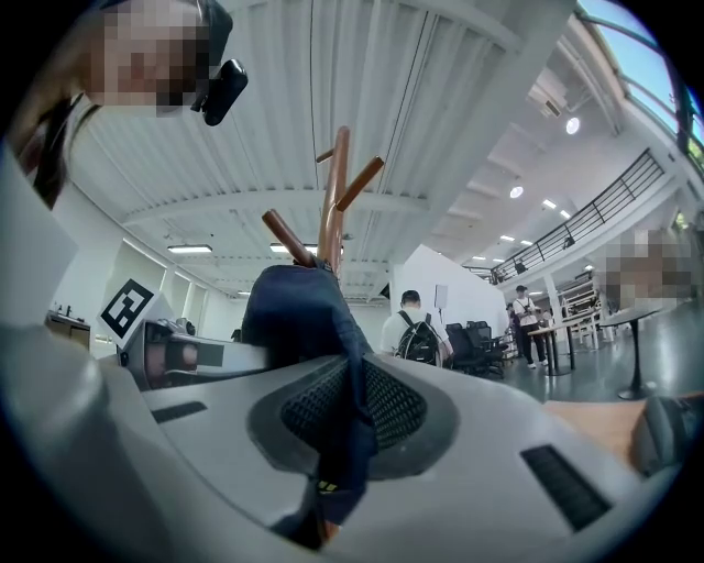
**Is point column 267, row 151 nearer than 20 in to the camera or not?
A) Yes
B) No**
B) No

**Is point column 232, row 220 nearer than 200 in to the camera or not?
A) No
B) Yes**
B) Yes

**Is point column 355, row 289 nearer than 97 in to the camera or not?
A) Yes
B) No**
B) No

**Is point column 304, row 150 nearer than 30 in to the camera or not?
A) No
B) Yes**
A) No

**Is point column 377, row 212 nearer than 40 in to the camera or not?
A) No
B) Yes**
A) No

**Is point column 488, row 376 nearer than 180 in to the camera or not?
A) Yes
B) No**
A) Yes

